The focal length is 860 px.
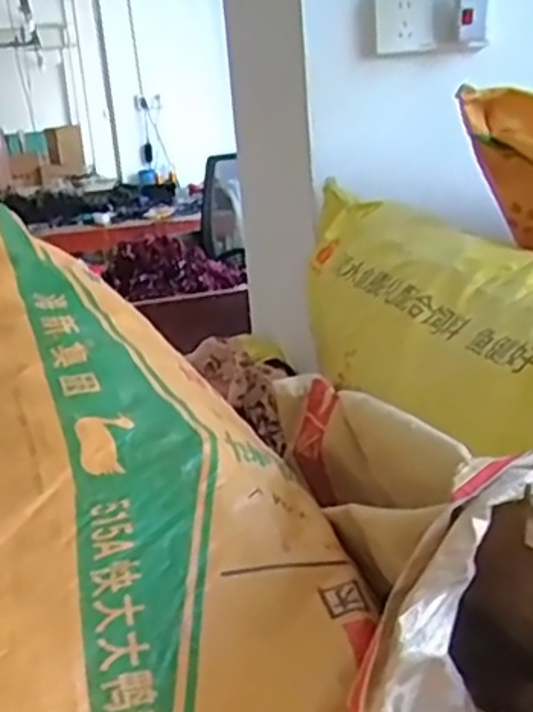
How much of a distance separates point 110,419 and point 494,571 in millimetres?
343

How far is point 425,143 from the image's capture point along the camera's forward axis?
1.37m

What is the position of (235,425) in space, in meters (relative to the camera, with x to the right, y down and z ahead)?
(-0.030, 0.066, 0.811)

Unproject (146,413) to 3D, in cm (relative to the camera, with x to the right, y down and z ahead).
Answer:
(-10.8, 5.2, 76.7)

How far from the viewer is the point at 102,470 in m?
0.72

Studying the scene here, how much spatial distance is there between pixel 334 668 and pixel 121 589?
0.544 ft

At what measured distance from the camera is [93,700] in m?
0.56

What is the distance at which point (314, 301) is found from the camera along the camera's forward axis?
1.20 m

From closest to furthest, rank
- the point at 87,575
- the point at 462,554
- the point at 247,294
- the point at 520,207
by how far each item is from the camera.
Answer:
the point at 462,554 < the point at 87,575 < the point at 520,207 < the point at 247,294

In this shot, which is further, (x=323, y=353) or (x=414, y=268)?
(x=323, y=353)

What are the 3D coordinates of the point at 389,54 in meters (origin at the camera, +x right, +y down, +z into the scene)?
(0.184, -0.455, 1.313)

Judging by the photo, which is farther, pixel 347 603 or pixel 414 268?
pixel 414 268

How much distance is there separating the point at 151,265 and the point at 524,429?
62.40 inches

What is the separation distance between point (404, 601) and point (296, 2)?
105.6cm

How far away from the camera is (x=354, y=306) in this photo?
1.08 m

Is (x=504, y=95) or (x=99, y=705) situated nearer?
(x=99, y=705)

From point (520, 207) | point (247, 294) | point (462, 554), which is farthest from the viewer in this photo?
point (247, 294)

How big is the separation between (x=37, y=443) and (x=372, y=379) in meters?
0.40

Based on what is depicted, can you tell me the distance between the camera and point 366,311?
1048 mm

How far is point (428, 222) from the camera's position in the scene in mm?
1133

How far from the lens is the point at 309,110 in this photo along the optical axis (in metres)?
1.34

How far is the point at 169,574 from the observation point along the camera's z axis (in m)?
0.64

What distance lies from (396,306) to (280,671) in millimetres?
517
